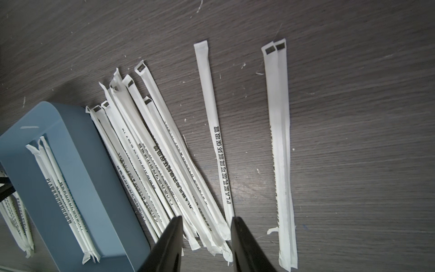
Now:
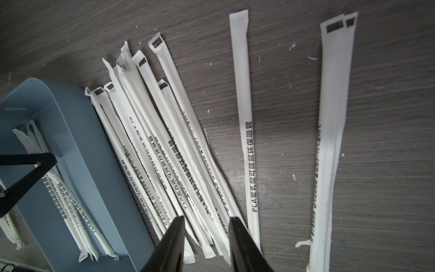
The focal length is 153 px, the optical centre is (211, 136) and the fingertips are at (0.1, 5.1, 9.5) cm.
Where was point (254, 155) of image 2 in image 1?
[223, 154]
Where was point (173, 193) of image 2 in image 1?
[161, 191]
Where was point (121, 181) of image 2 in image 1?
[117, 185]
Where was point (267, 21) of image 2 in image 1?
[222, 47]
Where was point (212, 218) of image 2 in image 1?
[194, 212]
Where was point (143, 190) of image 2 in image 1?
[136, 191]
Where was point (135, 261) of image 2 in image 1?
[133, 261]
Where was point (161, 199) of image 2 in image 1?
[151, 198]
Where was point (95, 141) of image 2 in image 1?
[94, 150]
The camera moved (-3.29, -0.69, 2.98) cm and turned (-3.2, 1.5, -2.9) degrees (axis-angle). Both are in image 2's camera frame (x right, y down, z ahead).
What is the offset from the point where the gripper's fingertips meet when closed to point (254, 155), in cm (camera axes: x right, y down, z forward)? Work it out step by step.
In image 1: (223, 154)
Lens distortion: small
Without the rotation = (223, 154) rotated by (3.2, -1.5, 2.9) degrees = (218, 146)
Disparity in x = 218 - 254 = -36 px
Pixels from centre = 218 - 211 = 7 px
Depth = (focal length * move right - pixels from centre * move ahead) / disparity = (153 * (-3.29) - 7 * 2.98) / (-36) = (-503.37 - 20.86) / (-36) = -524.23 / (-36) = 14.6 cm
Right of the camera = (x - centre x) * depth / focal length = (254 - 211) * 14.6 / 153 = 4.1 cm
Down from the camera = (y - centre y) * depth / focal length = (155 - 136) * 14.6 / 153 = 1.8 cm
Offset = (right, down, depth) - fingertips = (4.1, 1.8, 14.6) - (0.1, 5.1, 9.5) = (4.0, -3.3, 5.1) cm
Between the fingers? no
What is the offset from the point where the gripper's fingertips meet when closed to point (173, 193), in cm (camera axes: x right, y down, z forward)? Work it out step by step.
In image 1: (161, 191)
Lens distortion: small
Without the rotation = (161, 191) rotated by (3.2, -1.5, 2.9) degrees = (155, 179)
Disparity in x = 155 - 173 = -18 px
Pixels from centre = 155 - 211 = -56 px
Depth = (focal length * move right - pixels from centre * move ahead) / disparity = (153 * (-3.29) - (-56) * 2.98) / (-18) = (-503.37 - (-166.88)) / (-18) = -336.49 / (-18) = 18.7 cm
Right of the camera: about -4.6 cm
Down from the camera: about 6.4 cm
Offset = (right, down, depth) - fingertips = (-4.6, 6.4, 18.7) - (0.1, 5.1, 9.5) = (-4.7, 1.3, 9.2) cm
Between the fingers? no
